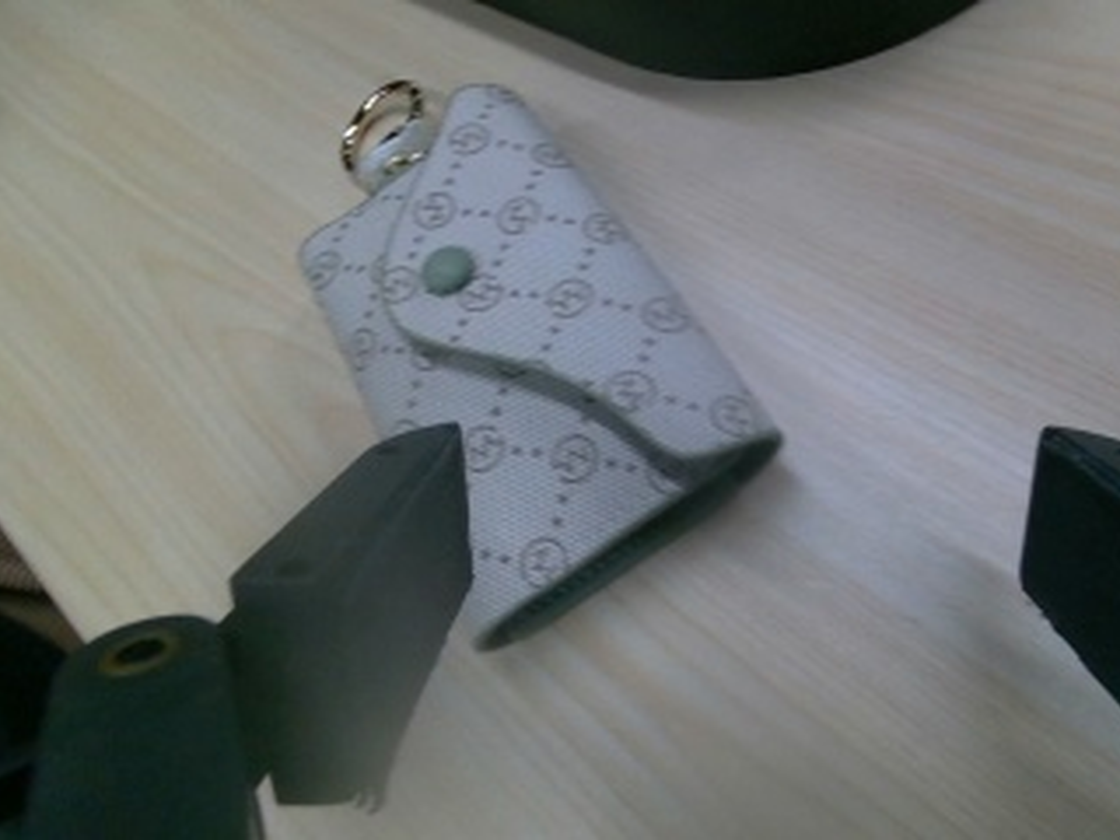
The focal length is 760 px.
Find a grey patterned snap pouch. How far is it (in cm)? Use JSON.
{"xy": [516, 327], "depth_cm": 13.8}
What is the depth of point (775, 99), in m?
0.176
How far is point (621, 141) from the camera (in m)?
0.183
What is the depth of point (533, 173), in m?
0.154
